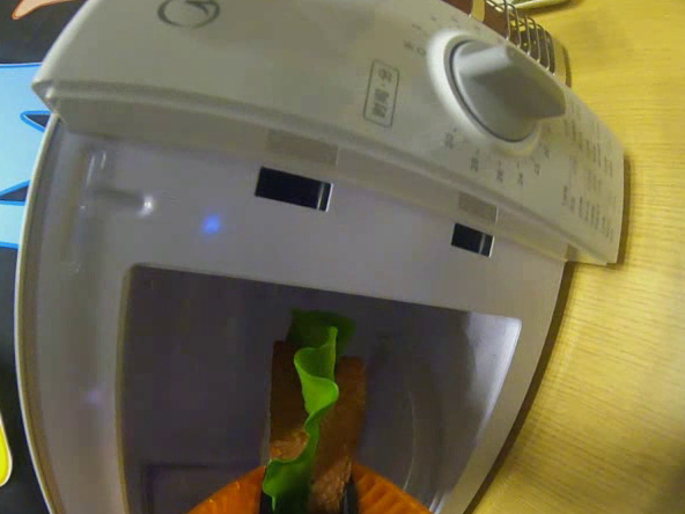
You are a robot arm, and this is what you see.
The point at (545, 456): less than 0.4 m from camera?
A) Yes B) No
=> A)
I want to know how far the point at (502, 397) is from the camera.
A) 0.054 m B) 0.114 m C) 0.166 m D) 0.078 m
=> C)
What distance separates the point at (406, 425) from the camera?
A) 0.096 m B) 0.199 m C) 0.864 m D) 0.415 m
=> B)
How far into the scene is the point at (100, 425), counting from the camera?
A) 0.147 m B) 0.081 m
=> B)
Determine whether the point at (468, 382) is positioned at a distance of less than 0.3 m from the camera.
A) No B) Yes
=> B)
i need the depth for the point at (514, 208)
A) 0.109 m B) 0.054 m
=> A)
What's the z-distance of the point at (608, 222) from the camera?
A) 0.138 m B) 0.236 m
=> A)
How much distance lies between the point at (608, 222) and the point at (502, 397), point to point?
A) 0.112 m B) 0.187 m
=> A)
